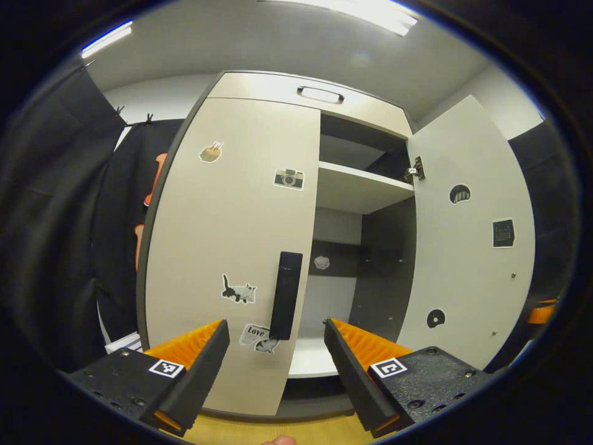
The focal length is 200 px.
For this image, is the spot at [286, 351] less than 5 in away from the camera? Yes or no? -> no
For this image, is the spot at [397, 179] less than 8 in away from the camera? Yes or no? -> no
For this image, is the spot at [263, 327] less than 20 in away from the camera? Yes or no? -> yes
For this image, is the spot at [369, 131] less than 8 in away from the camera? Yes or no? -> no
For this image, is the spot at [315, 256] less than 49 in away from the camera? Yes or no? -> yes
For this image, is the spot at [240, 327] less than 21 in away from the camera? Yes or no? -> yes
